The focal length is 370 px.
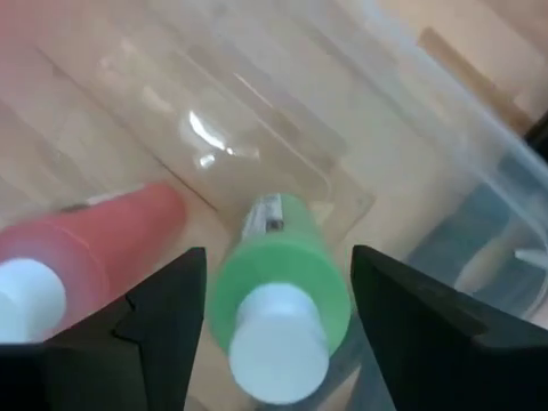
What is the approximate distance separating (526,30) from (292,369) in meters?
0.27

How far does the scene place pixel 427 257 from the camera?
27.2cm

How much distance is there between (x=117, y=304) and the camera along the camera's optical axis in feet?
0.23

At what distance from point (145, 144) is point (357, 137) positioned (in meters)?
0.15

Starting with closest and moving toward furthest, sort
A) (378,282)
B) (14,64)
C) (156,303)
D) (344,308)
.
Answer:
(156,303), (378,282), (344,308), (14,64)

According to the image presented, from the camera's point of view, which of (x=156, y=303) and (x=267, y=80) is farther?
(x=267, y=80)

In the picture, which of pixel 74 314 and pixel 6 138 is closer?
pixel 74 314

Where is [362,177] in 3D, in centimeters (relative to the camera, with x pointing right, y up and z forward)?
(6.0, 1.9, 26.2)

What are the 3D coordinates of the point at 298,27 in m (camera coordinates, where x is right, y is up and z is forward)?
(0.016, 0.116, 0.244)

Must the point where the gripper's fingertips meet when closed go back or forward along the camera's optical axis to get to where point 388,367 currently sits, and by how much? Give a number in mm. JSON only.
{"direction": "back", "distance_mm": 20}

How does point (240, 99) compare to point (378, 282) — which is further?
point (240, 99)

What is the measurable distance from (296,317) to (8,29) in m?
0.28

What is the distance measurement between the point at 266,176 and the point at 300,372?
181mm

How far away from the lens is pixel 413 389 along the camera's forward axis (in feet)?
0.26

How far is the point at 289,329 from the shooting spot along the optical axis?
0.297ft

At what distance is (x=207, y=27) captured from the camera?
0.797 ft

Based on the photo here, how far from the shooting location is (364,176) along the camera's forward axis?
26.1 centimetres

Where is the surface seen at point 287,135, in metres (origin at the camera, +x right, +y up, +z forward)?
(0.009, 0.048, 0.256)

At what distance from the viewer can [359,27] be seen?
245 millimetres

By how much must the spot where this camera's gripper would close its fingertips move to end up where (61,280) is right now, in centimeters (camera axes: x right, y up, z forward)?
(-7.4, -0.7, 1.0)

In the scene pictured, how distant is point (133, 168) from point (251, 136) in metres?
0.09

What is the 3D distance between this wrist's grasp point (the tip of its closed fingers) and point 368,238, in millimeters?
171

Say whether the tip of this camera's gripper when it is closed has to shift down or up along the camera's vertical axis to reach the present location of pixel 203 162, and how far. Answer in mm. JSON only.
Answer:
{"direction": "up", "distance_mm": 48}

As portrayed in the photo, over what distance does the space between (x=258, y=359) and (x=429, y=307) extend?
42mm

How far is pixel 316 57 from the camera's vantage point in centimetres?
24.7

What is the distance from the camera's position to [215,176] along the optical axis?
0.26m

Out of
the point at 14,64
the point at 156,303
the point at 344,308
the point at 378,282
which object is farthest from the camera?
the point at 14,64
